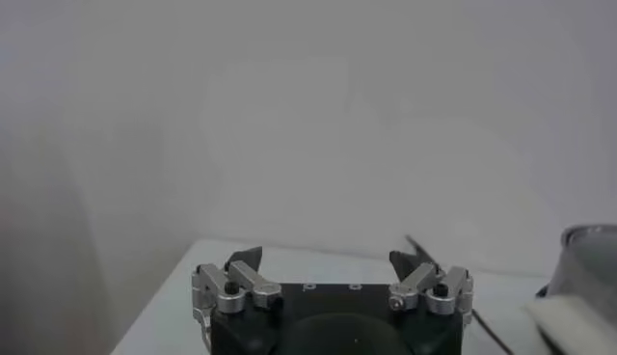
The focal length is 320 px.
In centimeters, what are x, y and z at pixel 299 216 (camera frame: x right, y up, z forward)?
(-2.0, -7.1, 59.7)

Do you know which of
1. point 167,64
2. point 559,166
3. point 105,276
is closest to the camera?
point 167,64

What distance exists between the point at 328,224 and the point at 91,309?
525mm

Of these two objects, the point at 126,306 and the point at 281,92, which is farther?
the point at 126,306

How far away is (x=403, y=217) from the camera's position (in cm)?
59.7

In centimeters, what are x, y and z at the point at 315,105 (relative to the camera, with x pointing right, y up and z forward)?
(0.9, 12.2, 53.1)

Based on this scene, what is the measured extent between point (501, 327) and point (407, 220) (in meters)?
0.219

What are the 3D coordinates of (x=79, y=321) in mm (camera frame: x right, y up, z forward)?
(-486, -300, 661)

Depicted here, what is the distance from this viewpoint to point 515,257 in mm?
622

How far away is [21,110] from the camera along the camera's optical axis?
53.5cm

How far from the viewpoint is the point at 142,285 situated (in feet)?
2.089

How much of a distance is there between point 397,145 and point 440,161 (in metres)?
0.084

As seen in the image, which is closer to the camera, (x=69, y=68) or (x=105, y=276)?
(x=69, y=68)

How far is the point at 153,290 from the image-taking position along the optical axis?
2.102 feet

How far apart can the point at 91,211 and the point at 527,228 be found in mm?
830

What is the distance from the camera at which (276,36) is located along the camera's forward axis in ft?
1.620

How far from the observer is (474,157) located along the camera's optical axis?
0.556 m

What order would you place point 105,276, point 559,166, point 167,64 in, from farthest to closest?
point 105,276 > point 559,166 > point 167,64

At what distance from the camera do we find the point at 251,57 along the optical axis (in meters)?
0.506

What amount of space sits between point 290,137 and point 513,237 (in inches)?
18.54

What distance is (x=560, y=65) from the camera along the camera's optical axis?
492mm

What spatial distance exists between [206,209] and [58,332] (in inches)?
17.43

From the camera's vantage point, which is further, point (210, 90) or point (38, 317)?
point (38, 317)
